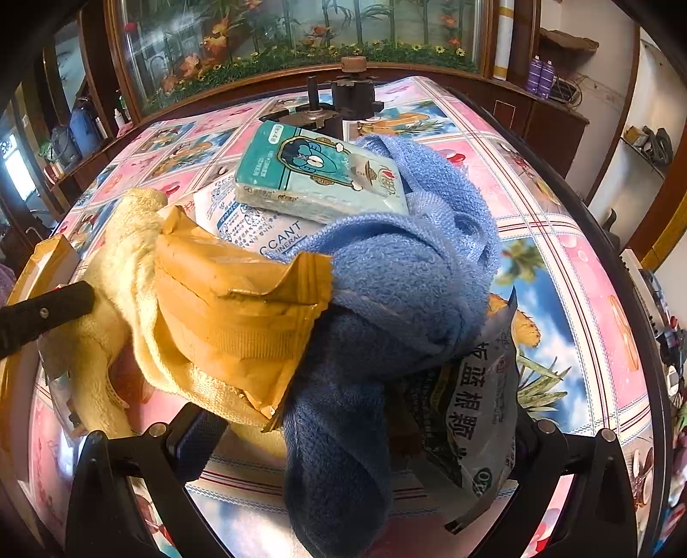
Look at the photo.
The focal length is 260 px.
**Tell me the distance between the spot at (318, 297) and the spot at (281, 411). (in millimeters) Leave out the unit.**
38

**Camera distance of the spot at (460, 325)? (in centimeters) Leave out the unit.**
7.5

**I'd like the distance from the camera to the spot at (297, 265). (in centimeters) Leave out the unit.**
6.6

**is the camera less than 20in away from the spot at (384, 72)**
Nope

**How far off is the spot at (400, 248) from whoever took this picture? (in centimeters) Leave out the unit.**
7.7

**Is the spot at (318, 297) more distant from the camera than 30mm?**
Yep

